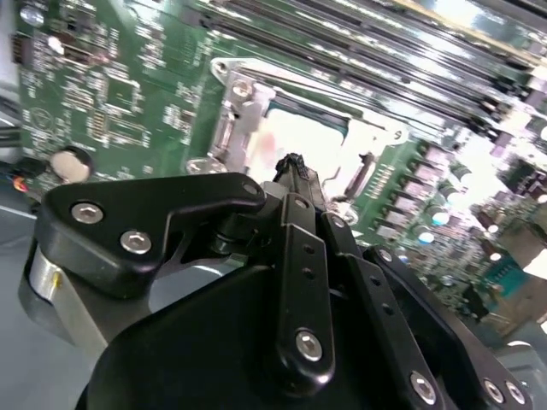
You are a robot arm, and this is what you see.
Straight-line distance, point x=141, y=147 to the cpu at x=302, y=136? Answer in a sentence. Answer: The distance of point x=141, y=147 from the cpu at x=302, y=136 is about 89 millimeters.
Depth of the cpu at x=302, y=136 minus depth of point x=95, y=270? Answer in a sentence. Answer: The range offset of the cpu at x=302, y=136 beyond point x=95, y=270 is 100 millimeters.
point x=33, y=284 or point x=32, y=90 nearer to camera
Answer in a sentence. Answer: Comparing how far point x=33, y=284 and point x=32, y=90 are from the camera, the nearer is point x=33, y=284.
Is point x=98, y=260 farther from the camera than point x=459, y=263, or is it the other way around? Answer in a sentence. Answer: Out of point x=98, y=260 and point x=459, y=263, the one further from the camera is point x=459, y=263.
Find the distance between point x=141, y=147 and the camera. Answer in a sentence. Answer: In this image, the depth of point x=141, y=147 is roughly 186 millimeters.
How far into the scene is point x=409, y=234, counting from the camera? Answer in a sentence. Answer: The distance between the lens and point x=409, y=234 is 208 millimeters.
